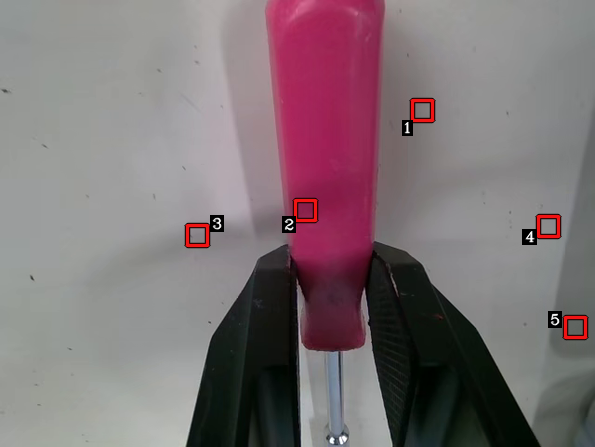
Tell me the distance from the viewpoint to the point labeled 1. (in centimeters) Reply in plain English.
Roughly 9.1 centimeters from the viewpoint.
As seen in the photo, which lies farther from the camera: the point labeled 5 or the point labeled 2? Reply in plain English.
My answer is the point labeled 5.
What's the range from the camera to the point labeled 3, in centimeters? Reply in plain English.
The point labeled 3 sits about 10.2 centimeters away.
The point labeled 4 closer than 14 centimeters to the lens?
yes
